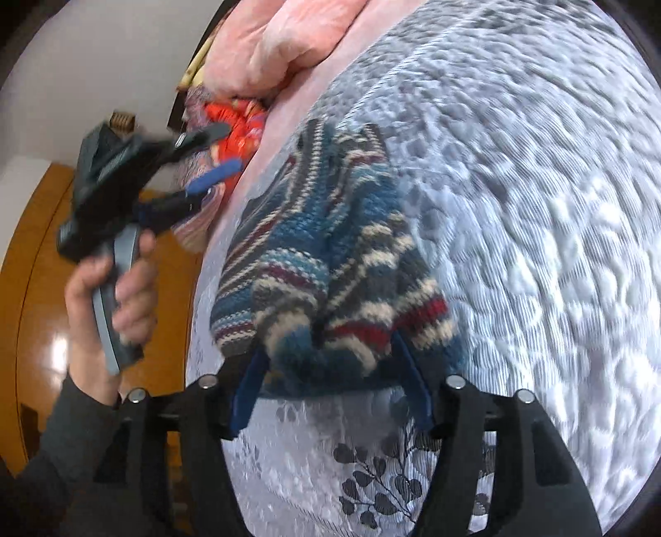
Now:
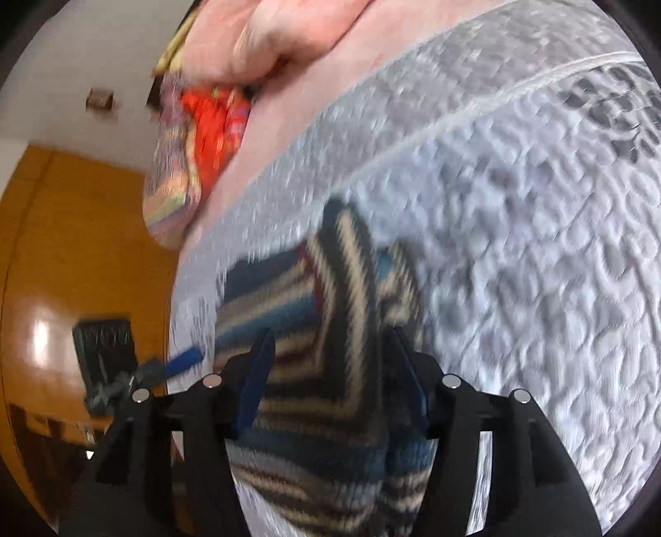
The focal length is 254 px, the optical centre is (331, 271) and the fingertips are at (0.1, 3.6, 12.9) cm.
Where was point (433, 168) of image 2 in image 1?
[395, 88]
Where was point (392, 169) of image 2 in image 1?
[371, 99]
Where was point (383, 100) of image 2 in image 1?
[365, 67]
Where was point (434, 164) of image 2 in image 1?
[396, 85]
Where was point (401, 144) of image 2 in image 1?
[376, 84]
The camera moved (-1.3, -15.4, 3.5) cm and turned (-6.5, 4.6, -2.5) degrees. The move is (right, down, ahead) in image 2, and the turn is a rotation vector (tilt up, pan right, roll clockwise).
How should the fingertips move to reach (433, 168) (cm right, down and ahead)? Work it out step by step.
In image 1: (395, 88)
Lens distortion: too large to triangulate
Depth by eye ≈ 17.2 cm
Right of the camera ≈ 7.8 cm
Down from the camera ≈ -7.9 cm
From the fingertips = (right, down, depth) - fingertips = (7.8, -7.9, 17.2) - (0.1, 3.6, 12.9) = (7.7, -11.5, 4.3) cm
Is that point where the fingertips would close? no
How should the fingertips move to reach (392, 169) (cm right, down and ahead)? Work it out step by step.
In image 1: (371, 99)
Lens distortion: too large to triangulate
Depth by eye ≈ 20.2 cm
Right of the camera ≈ 5.3 cm
Down from the camera ≈ -8.8 cm
From the fingertips = (right, down, depth) - fingertips = (5.3, -8.8, 20.2) - (0.1, 3.6, 12.9) = (5.2, -12.4, 7.3) cm
Is that point where the fingertips would close? no
